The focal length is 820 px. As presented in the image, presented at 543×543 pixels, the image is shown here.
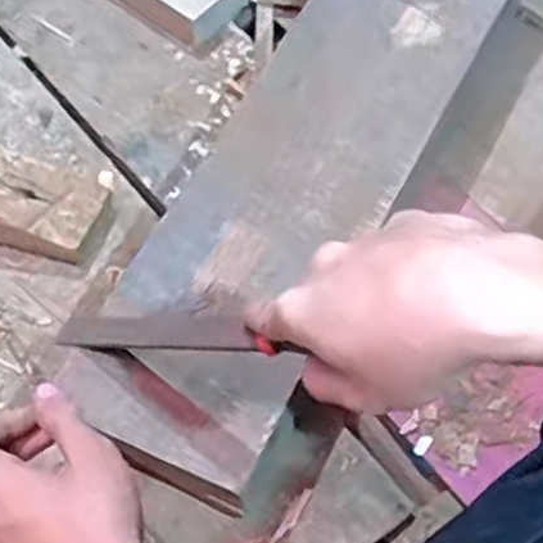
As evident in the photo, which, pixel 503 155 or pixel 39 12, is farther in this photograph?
pixel 39 12

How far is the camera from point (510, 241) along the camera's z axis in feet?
1.006

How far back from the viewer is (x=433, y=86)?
653 millimetres

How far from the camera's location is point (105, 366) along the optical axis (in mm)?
545

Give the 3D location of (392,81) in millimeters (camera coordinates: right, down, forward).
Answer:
(95, -149, 660)

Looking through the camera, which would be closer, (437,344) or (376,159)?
(437,344)

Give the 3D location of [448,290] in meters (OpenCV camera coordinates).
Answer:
(0.064, 0.007, 0.298)

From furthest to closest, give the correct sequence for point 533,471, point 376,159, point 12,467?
point 376,159 > point 533,471 > point 12,467

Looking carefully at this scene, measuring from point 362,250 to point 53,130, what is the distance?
48.9cm

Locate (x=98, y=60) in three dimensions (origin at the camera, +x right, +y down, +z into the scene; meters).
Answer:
(-0.162, -0.197, 0.796)

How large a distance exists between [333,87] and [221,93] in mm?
149

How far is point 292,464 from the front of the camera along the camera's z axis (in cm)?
59.1

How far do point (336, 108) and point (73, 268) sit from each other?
0.246 m

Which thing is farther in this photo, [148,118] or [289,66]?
[148,118]

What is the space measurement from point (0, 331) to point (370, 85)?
35.0cm

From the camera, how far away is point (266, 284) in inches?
22.52

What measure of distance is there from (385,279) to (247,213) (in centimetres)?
29.5

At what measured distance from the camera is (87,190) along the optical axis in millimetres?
678

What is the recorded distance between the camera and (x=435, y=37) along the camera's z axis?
2.230 feet

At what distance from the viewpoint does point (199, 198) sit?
1.966ft

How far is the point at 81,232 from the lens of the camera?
2.172 feet

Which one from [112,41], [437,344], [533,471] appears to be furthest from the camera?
[112,41]

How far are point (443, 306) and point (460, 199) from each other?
0.436 metres
